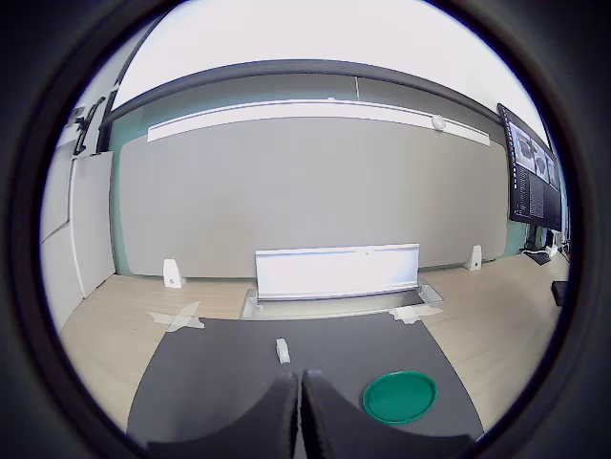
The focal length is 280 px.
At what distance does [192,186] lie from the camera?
449 mm

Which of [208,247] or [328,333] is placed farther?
[208,247]

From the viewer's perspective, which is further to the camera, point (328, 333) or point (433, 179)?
point (433, 179)

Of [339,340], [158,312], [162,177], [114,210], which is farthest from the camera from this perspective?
[114,210]

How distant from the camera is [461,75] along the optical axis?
39.9cm

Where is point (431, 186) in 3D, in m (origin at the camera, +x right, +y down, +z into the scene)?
(0.247, -0.100, 0.480)

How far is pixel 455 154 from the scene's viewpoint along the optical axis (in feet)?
1.523

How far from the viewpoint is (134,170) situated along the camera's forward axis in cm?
42.5

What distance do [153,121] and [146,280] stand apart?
14.70 inches

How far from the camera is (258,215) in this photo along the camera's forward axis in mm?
473

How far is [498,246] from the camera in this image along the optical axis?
53.4cm

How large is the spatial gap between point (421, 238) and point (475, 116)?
0.397 metres

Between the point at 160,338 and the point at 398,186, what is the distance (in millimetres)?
490

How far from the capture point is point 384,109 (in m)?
0.437

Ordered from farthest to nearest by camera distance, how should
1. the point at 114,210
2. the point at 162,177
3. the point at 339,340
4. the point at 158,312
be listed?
the point at 114,210
the point at 162,177
the point at 158,312
the point at 339,340

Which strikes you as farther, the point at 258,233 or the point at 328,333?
the point at 258,233

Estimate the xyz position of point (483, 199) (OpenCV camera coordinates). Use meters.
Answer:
(0.420, -0.090, 0.495)

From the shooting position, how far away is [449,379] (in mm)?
220

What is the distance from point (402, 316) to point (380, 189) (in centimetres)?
22.9

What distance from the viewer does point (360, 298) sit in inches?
19.26

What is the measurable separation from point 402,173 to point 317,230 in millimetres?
194

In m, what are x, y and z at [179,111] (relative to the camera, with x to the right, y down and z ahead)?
(-0.280, -0.275, 0.450)

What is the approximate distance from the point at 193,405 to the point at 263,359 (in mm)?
130
